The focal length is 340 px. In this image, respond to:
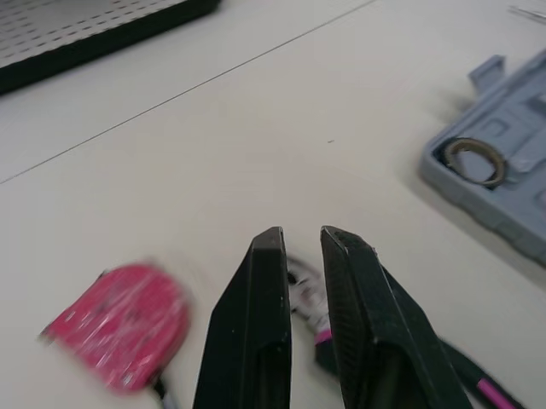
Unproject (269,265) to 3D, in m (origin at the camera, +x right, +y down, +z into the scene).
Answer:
(-0.001, 0.013, 0.074)

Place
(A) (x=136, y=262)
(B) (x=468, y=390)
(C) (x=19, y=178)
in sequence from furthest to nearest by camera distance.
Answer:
(C) (x=19, y=178), (A) (x=136, y=262), (B) (x=468, y=390)

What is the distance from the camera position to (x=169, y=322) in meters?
0.163

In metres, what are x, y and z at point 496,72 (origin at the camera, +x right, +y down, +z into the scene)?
(0.174, -0.104, 0.257)

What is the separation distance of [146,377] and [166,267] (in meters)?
0.062

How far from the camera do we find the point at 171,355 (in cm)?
16.7

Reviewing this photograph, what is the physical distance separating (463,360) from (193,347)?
0.440ft

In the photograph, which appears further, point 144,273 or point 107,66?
point 107,66

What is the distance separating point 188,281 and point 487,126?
9.58 inches

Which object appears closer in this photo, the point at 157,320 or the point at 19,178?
the point at 157,320

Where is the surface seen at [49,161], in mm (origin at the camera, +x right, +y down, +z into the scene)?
(-175, -34, 255)

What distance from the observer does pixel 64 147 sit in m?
0.264

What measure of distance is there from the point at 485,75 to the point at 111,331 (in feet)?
0.992

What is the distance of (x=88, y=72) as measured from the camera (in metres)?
0.322

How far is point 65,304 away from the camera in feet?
0.616

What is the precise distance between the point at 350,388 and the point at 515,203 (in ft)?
0.672

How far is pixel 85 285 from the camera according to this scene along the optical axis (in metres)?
0.194

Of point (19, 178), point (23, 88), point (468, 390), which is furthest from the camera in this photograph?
point (23, 88)

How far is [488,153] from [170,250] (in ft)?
0.730

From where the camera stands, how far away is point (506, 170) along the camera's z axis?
0.219 metres

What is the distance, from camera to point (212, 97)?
11.60 inches

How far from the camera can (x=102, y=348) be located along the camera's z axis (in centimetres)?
16.0
